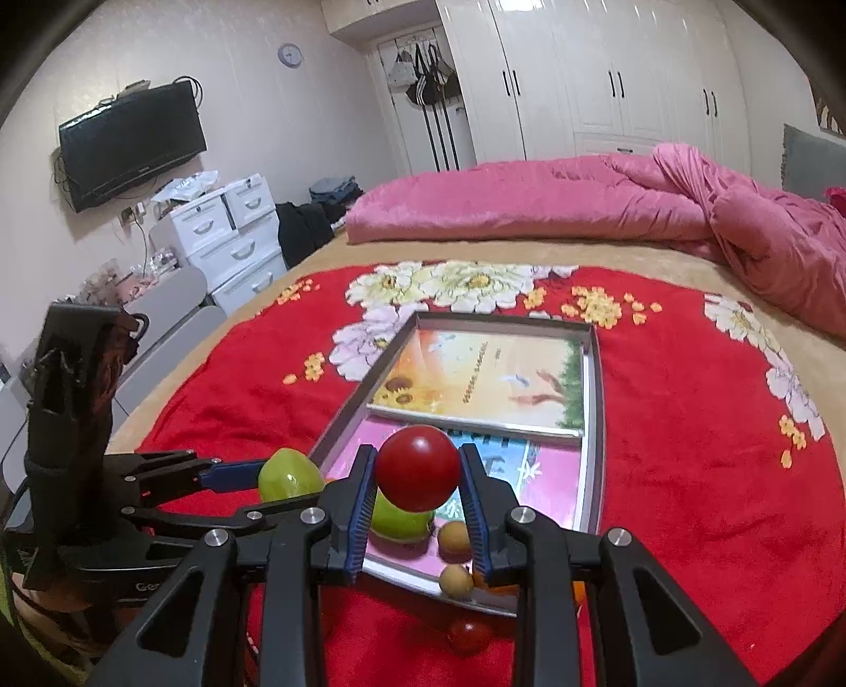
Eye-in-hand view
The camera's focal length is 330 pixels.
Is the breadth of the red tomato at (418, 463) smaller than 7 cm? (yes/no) Yes.
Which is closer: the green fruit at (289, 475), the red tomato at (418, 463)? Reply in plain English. The red tomato is closest.
